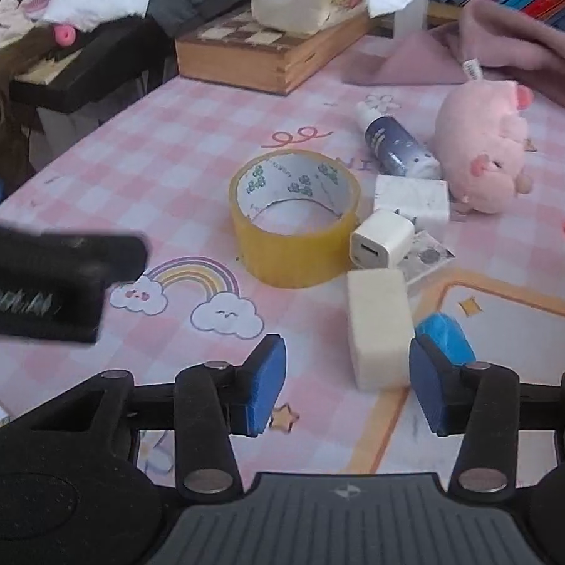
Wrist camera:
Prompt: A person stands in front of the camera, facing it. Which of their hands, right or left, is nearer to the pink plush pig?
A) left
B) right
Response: A

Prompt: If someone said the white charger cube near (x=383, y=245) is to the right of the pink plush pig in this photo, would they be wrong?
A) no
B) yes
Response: B

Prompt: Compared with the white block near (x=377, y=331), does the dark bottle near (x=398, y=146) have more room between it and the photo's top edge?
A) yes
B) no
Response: B

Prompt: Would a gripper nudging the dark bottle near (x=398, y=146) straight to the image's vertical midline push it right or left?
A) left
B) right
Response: A

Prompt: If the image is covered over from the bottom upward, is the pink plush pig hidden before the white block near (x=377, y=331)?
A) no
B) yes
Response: A

